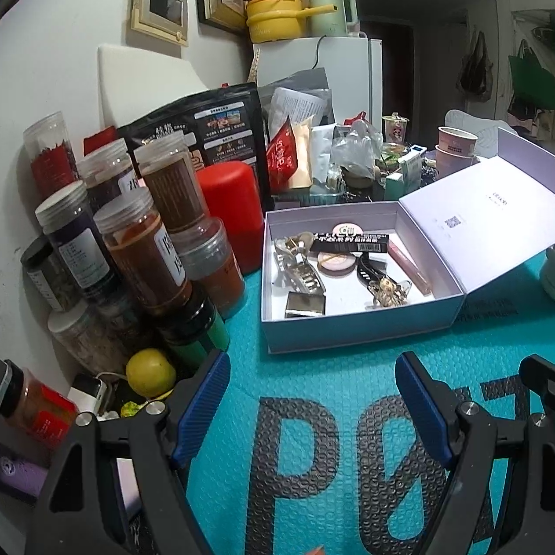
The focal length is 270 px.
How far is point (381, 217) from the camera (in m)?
0.441
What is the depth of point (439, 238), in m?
0.329
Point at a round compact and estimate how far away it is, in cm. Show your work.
Position in the image: (334, 264)
Edges: (317, 263), (355, 265)
Span in pixels = sqrt((355 - 317)^2 + (265 - 263)^2) = 38 px
Physical span ≈ 5.3 cm
Distance from the camera = focal length * physical span / span in pixels = 270 * 5.3 / 38 = 37.7 cm
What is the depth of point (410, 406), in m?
0.095
